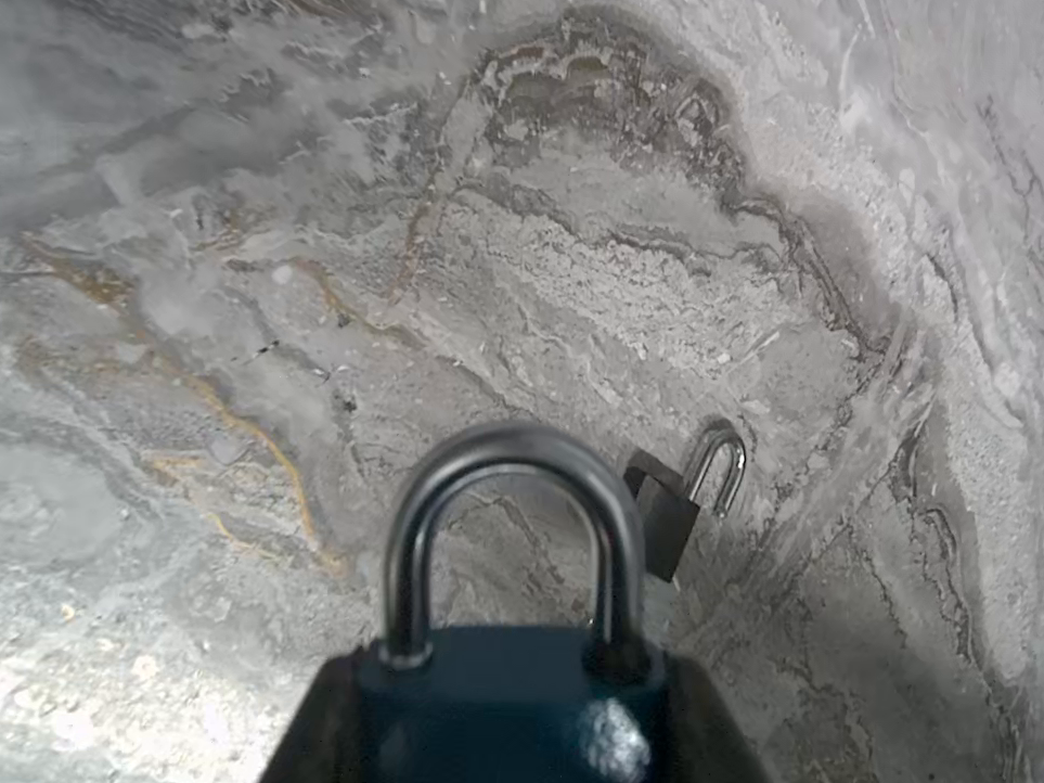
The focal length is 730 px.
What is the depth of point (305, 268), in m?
0.205
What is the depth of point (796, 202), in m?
0.296
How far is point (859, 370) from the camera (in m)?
0.318
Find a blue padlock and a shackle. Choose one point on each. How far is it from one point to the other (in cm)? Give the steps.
Blue padlock: pixel (510, 720), depth ~ 7.8 cm
Shackle: pixel (618, 535), depth ~ 8.6 cm
Gap across the image ~ 2.1 cm
Depth gap = 8.6 - 7.8 = 0.8 cm
Straight-line distance = sqrt(gap across the image**2 + depth gap**2) = sqrt(2.1**2 + 0.8**2) = 2.2 cm
